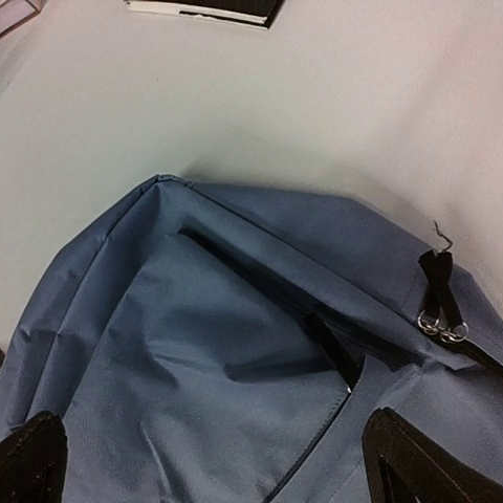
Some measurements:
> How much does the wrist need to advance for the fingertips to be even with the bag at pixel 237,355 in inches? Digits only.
3.6
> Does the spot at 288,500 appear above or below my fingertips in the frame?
below
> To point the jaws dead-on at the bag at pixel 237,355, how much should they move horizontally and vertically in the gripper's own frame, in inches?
right by 0.4, down by 2.1
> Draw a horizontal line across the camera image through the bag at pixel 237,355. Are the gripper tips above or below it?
below
